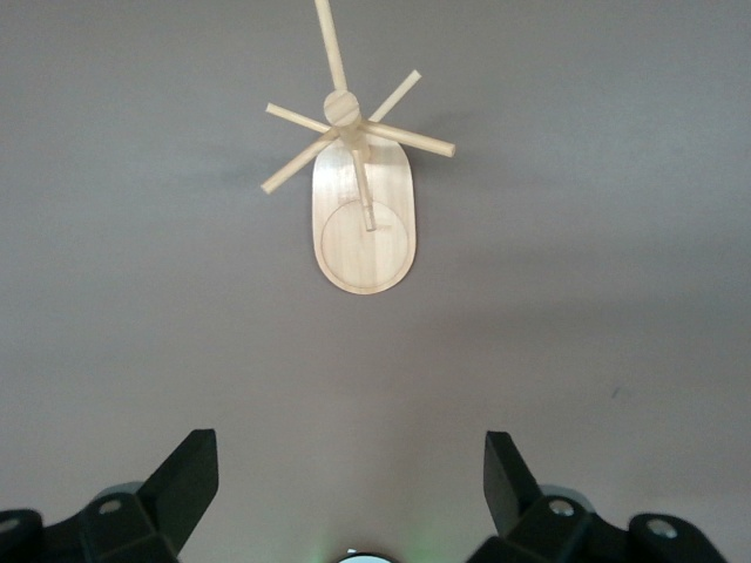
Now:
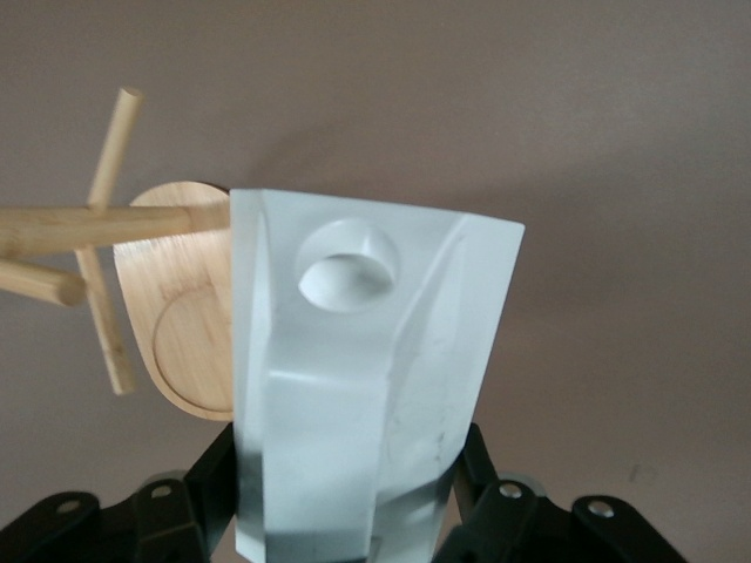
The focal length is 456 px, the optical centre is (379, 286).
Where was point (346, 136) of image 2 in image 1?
[480, 123]
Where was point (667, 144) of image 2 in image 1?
[684, 173]
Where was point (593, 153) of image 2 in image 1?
[635, 168]
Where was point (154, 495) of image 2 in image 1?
on the gripper
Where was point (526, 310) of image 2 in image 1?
[569, 263]
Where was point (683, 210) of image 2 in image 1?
[686, 218]
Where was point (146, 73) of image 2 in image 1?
[363, 55]
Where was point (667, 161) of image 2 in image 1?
[682, 184]
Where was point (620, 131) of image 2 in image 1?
[655, 158]
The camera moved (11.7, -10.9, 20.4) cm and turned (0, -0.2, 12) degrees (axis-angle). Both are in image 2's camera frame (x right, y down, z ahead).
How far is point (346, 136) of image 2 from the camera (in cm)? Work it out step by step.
In image 1: (480, 123)
Lens distortion: small
Without the rotation = (480, 123) rotated by (0, 0.2, -12) degrees = (446, 105)
Parallax in x = 446 - 346 = 100 px
Pixels from centre = 446 - 379 = 67 px
Depth = (focal length * move right - pixels from centre * move ahead) / parallax = (456 * 11.7 - 67 * 20.4) / 100 = (5335.2 - 1366.8) / 100 = 3968.4 / 100 = 39.7 cm
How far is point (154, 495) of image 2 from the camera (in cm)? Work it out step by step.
In image 1: it moves with the camera, so can't triangulate
Estimated depth ~ 10.9 cm
